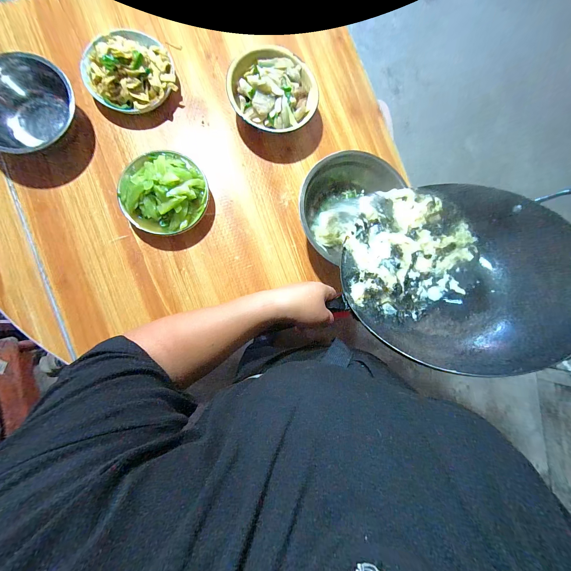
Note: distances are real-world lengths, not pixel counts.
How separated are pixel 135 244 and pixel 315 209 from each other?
1.314 ft

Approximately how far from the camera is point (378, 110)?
0.64 m

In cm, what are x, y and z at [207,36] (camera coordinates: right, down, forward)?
(-18.4, -58.9, 59.3)

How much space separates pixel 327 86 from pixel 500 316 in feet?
2.10

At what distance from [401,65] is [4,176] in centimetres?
185.3

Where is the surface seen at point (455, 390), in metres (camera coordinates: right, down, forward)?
(0.915, 0.565, 1.346)

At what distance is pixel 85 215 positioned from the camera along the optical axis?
1.727 feet

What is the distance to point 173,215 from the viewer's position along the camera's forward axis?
0.50 metres

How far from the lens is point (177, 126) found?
0.56m

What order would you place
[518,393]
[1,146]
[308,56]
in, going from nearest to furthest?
[1,146], [308,56], [518,393]

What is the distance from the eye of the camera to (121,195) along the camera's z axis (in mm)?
496

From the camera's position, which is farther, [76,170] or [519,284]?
[76,170]

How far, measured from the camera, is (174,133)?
0.56 metres

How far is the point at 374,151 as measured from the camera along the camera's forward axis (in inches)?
24.85

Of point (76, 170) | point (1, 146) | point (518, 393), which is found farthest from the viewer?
point (518, 393)

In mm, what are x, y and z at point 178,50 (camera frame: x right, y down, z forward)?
(-249, -545, 580)

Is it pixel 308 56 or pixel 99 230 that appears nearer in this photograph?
pixel 99 230

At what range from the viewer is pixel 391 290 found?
448mm

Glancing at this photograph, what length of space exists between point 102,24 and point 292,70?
44.5 centimetres

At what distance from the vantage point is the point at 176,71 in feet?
1.87

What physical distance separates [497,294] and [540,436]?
1.60m

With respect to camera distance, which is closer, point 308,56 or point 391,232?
point 391,232

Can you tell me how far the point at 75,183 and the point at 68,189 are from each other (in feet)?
0.06
